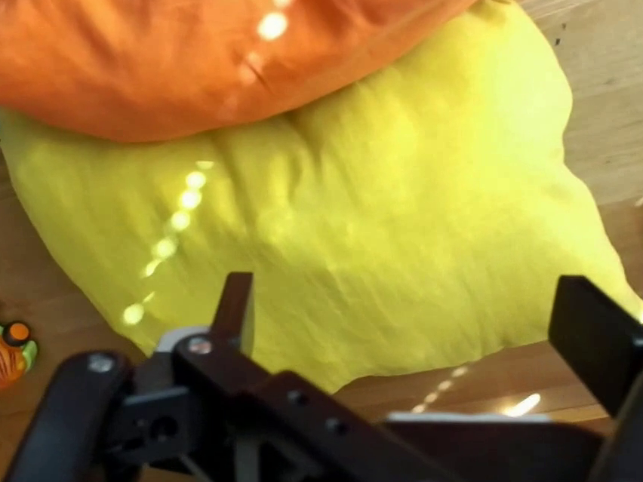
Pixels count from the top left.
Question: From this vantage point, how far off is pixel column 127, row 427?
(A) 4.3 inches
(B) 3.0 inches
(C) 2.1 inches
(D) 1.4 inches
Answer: A

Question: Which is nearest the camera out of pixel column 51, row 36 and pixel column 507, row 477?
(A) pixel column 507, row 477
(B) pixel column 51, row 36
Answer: A

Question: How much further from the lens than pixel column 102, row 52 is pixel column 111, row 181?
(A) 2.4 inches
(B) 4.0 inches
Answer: B

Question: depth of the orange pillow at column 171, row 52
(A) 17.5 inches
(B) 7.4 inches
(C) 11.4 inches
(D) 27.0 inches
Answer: C

